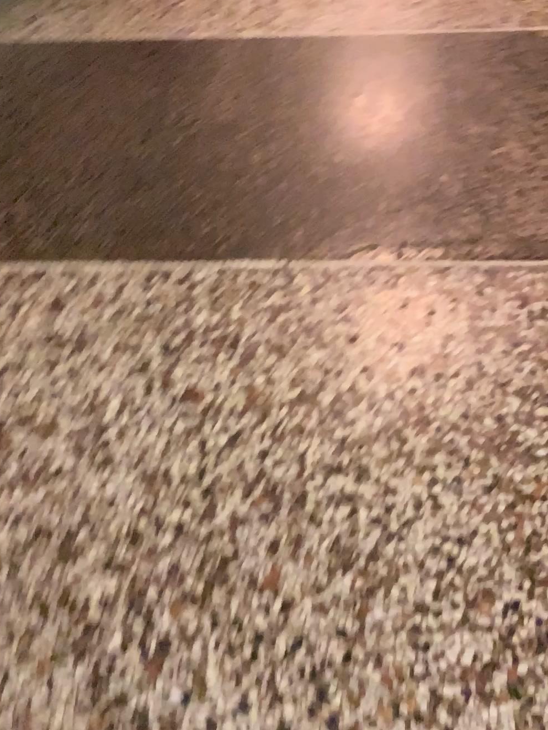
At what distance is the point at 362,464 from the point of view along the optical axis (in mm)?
1355

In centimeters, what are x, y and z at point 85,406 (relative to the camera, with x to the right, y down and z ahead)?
(-31, 7, 145)

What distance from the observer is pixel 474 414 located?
139 cm

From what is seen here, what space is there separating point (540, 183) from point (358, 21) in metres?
0.71

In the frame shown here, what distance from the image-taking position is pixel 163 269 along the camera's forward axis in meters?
1.63

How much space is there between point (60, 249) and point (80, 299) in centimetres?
14

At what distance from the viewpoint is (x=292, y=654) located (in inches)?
46.5

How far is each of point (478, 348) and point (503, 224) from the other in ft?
1.00

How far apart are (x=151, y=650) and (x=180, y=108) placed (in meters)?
1.20

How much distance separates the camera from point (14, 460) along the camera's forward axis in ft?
4.56

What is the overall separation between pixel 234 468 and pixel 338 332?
311 millimetres

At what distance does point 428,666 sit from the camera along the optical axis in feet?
3.80

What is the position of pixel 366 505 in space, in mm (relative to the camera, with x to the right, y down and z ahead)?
(138, 209, 1313)

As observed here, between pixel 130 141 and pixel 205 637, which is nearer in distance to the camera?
pixel 205 637

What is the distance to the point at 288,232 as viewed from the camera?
1666 mm

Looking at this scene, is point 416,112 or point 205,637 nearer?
point 205,637

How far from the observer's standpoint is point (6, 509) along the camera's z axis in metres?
1.34

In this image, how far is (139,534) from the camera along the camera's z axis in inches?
51.3

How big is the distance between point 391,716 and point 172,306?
30.7 inches

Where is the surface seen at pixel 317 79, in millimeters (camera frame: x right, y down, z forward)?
(98, -648, 1971)
